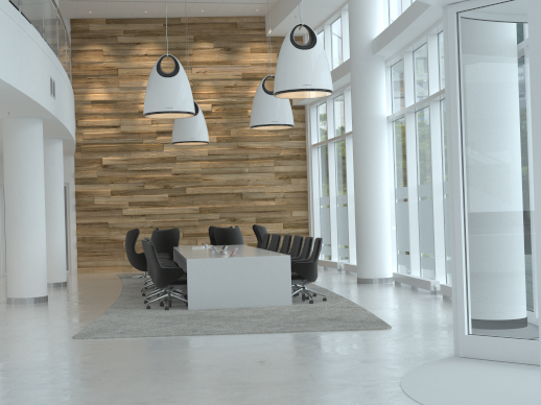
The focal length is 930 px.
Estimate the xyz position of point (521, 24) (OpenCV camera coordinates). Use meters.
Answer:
(2.09, -1.48, 7.74)

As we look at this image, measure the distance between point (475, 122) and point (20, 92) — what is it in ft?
22.5

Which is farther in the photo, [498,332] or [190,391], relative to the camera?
[498,332]

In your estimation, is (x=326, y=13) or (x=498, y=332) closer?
(x=498, y=332)

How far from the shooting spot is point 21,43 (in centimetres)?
1254

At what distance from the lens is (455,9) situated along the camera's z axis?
322 inches

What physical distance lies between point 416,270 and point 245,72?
981 centimetres

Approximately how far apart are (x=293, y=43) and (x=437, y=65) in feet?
9.73

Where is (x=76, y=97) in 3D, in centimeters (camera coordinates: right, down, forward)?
(-508, -275, 2423)

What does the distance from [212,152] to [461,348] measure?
16.9 m

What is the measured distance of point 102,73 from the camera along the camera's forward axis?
2431 centimetres

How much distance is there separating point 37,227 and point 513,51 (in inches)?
383

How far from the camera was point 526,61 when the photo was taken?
25.3ft

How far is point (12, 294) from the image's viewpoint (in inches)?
601

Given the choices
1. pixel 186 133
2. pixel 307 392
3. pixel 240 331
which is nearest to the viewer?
pixel 307 392

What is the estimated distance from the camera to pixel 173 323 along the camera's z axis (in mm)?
11551

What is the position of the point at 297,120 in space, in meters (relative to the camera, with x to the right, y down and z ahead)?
(0.71, -2.19, 24.78)

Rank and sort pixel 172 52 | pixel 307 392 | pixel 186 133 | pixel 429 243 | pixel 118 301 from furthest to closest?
pixel 172 52, pixel 186 133, pixel 429 243, pixel 118 301, pixel 307 392

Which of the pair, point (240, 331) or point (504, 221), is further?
point (240, 331)

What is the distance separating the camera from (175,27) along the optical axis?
24.5 m

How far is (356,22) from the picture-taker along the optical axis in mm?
17522

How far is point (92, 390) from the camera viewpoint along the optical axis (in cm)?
709

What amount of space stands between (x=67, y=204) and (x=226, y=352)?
16149 millimetres
